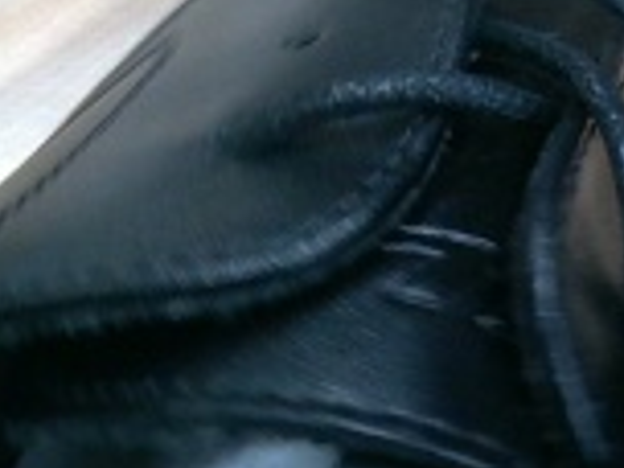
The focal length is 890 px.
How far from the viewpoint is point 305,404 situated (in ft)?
0.238

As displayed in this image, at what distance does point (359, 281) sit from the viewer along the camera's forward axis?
0.255 feet

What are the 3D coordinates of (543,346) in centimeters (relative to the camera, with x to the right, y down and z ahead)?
(2.0, 1.0, 7.4)

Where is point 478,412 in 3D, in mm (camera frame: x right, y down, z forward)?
(13, 15, 72)

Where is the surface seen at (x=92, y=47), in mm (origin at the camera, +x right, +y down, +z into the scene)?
(-40, -36, 189)

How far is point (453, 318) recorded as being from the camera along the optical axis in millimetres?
76

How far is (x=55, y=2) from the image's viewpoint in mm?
191

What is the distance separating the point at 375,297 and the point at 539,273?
1.5cm

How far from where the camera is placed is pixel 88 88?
0.613 ft

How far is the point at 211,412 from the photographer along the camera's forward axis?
7.5 centimetres

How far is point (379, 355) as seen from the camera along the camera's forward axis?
0.243 feet

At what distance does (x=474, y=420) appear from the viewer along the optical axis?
0.071 m

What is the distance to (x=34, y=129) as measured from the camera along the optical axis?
185mm
